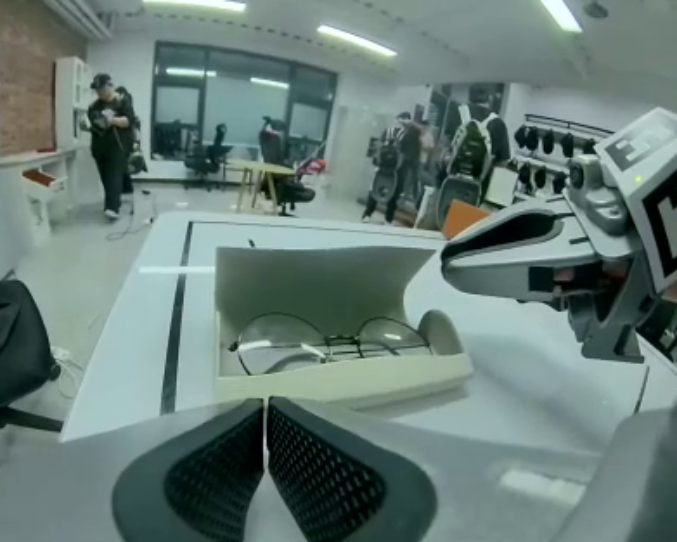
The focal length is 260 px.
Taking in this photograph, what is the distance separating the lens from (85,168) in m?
2.136

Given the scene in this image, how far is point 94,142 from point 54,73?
149.1 cm

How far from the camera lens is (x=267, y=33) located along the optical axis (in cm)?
342.0

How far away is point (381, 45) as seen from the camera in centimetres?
292.5

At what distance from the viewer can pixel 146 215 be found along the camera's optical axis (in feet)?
7.473

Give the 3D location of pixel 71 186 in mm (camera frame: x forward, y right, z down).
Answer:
(1773, -2761, -937)

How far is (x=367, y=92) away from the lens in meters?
4.780

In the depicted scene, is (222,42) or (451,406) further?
(222,42)

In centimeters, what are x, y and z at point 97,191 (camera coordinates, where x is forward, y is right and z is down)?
(245.0, -314.4, -110.3)

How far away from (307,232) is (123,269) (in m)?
1.692

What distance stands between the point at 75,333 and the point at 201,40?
473.6cm

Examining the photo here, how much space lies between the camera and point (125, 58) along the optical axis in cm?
246.8

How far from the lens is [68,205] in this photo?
1.745m

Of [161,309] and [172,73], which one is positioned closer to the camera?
[161,309]

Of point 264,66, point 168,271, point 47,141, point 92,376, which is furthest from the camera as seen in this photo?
point 264,66

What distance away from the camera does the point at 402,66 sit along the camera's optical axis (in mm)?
4211

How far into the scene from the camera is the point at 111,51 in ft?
7.481

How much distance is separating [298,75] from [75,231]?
4.416 m

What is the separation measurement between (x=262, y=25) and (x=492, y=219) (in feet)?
16.103

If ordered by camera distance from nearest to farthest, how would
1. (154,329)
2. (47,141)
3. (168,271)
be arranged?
(154,329) < (168,271) < (47,141)

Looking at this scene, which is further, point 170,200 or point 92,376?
point 170,200

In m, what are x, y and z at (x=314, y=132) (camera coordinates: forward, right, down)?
(4.713, -0.370, -2.677)

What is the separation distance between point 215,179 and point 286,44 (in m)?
2.756
